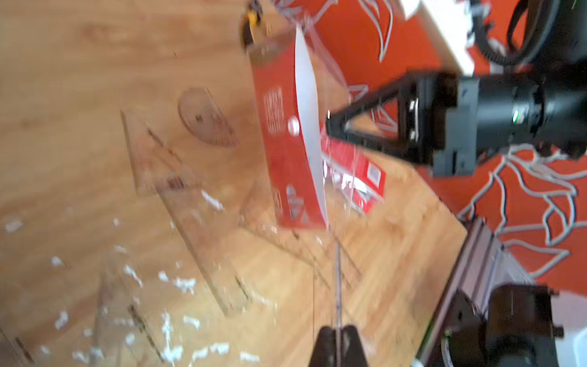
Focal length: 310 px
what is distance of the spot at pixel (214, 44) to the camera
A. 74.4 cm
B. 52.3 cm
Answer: B
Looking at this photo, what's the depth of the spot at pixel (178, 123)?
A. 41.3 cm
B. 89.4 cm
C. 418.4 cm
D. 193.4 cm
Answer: A
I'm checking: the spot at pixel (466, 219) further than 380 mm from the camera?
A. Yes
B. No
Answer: A
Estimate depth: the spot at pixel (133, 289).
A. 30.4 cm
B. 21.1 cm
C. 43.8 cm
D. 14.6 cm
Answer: A
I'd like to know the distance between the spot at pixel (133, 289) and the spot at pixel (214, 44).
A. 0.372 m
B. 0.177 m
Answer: A
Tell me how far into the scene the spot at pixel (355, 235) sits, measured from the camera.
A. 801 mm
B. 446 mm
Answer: B
